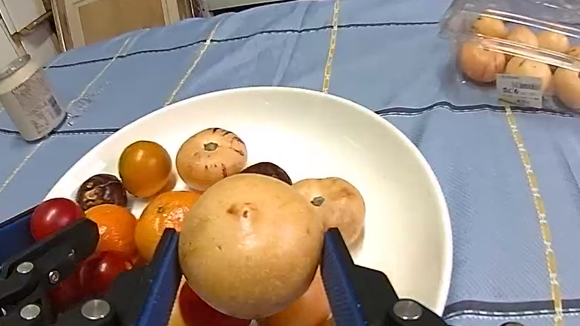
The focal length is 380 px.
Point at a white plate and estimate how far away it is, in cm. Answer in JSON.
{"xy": [311, 133], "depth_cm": 25.3}
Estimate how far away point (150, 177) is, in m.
0.245
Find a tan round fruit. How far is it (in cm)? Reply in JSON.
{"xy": [250, 243], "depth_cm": 9.9}
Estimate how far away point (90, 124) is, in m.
0.386
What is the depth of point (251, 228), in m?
0.101
